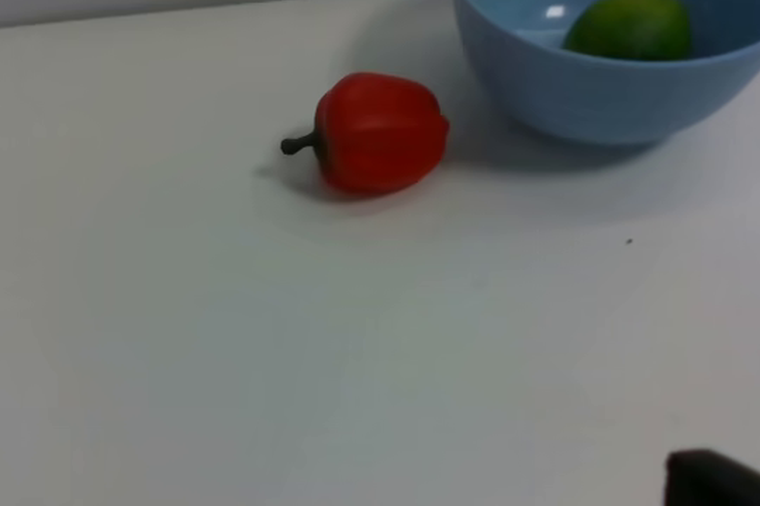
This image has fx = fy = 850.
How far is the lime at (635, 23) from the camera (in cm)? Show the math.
Actual span ≈ 6.1 cm
Opposite edges: (576, 20), (688, 26)
Span in the image = √((688 − 576)² + (26 − 20)²) = 112 px
Depth = focal length × actual span / span in the image = 850 × 6.1 / 112 = 46.3 cm
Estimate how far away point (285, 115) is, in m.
0.560
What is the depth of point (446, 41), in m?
0.616
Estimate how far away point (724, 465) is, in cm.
11.4
